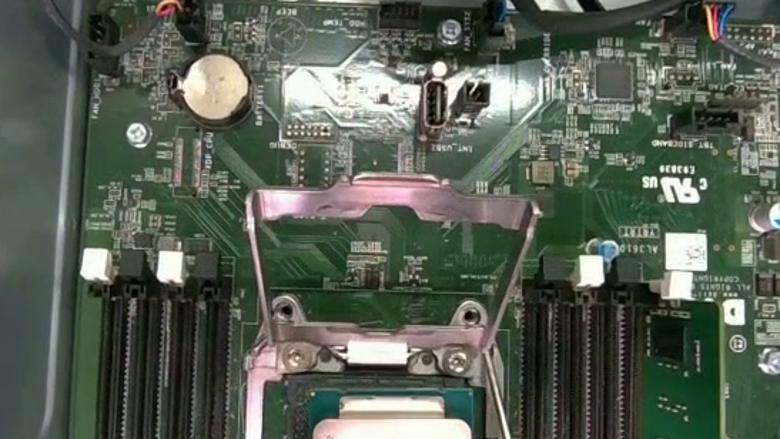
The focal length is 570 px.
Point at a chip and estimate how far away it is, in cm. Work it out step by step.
Pixel: (612, 74)
Endpoints: (595, 81), (632, 81)
Apparent span = 632 - 595 = 37 px
Actual span ≈ 1.2 cm
Distance = focal length · actual span / apparent span = 570 · 1.2 / 37 = 18.5 cm
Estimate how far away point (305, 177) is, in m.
0.171
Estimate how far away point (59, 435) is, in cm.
16.2
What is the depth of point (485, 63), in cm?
17.5
